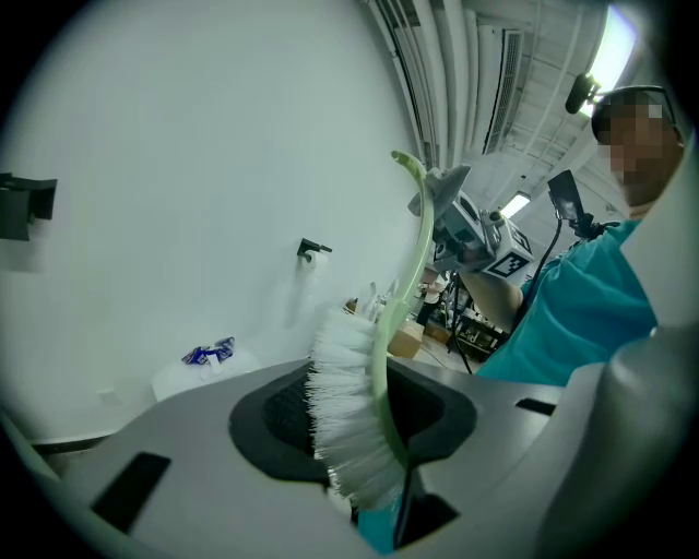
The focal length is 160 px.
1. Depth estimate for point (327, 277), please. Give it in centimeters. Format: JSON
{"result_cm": 116.5}
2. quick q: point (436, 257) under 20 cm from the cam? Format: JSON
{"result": false}
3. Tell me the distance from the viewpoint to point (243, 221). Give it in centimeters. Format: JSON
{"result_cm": 53.3}
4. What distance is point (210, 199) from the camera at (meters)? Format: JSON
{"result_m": 0.402}
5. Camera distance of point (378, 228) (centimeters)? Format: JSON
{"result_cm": 153.6}
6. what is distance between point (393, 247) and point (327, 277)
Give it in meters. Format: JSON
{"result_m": 1.321}
